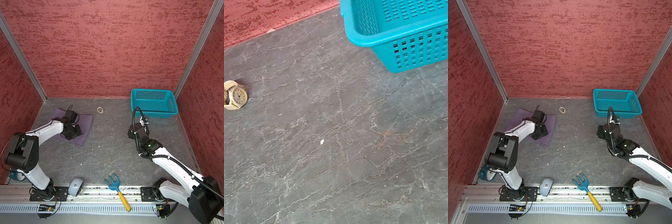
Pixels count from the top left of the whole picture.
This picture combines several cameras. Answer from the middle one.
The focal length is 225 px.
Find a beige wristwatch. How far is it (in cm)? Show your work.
Position in the image: (231, 95)
Edges: (224, 108), (239, 84)
Size in the image = √((239 − 224)² + (108 − 84)²) = 28 px
Physical size ≈ 5.0 cm
Depth = focal length × physical size / size in the image = 225 × 5.0 / 28 = 40.2 cm
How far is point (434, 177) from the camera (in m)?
0.27
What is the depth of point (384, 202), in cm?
26.8
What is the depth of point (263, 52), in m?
0.46
